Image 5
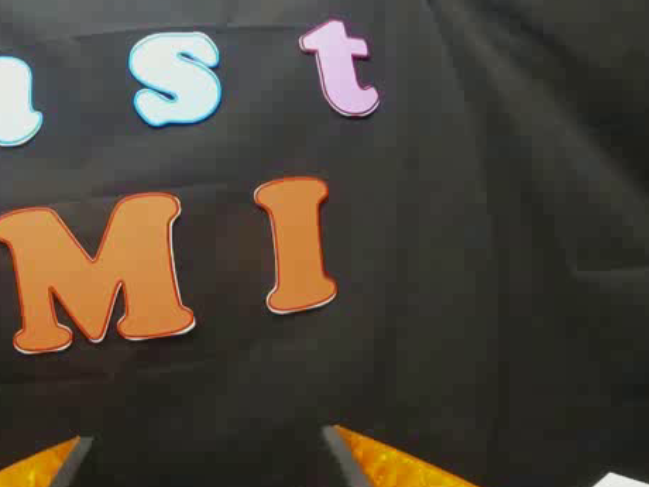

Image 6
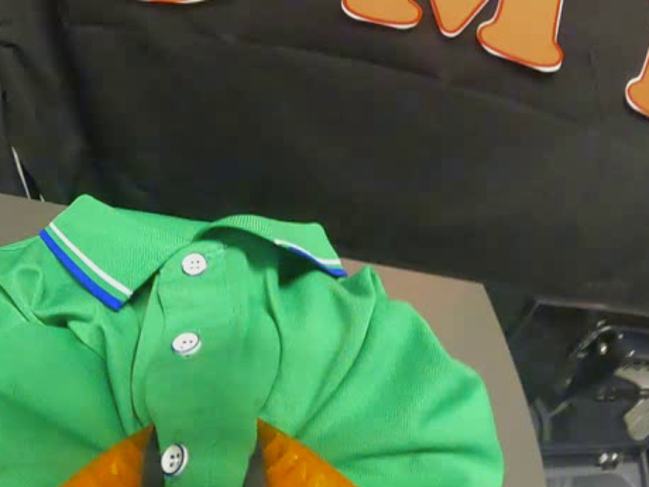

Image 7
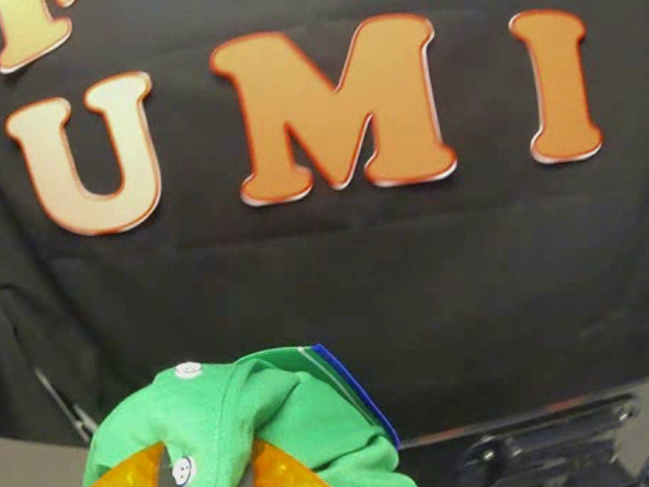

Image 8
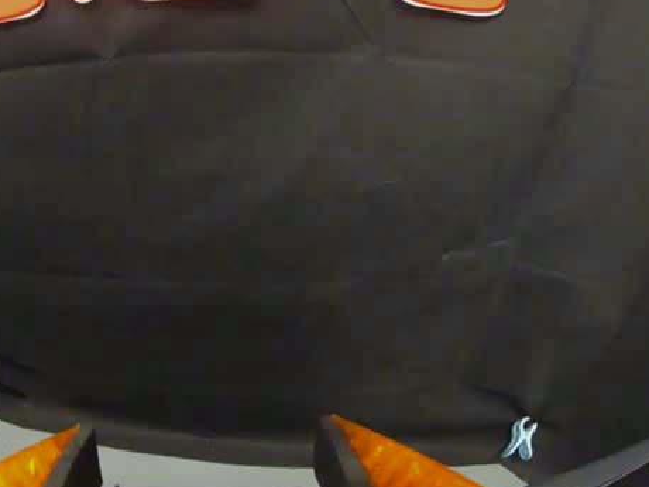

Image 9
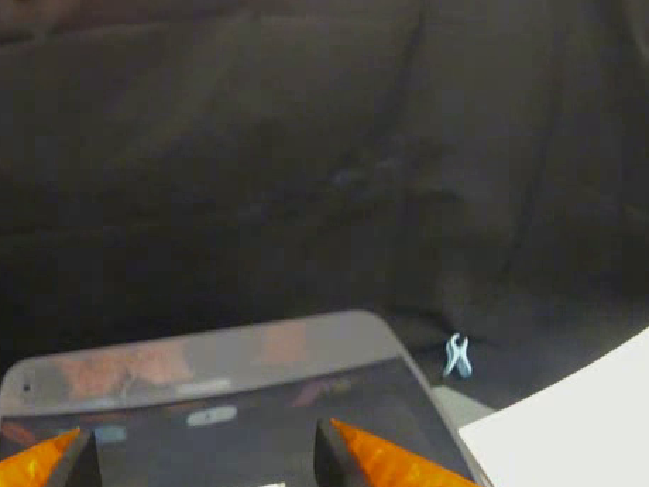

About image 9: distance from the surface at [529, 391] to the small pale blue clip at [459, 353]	0.276 m.
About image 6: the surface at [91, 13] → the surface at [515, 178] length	0.867 m.
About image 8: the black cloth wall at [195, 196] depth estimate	0.628 m.
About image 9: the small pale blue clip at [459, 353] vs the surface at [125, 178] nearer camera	The surface at [125, 178].
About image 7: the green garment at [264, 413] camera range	0.136 m.
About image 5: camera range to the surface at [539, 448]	1.122 m.
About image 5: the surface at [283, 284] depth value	1.016 m.
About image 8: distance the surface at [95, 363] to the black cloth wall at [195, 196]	0.488 m.
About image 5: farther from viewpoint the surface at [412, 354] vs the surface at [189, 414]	The surface at [412, 354].
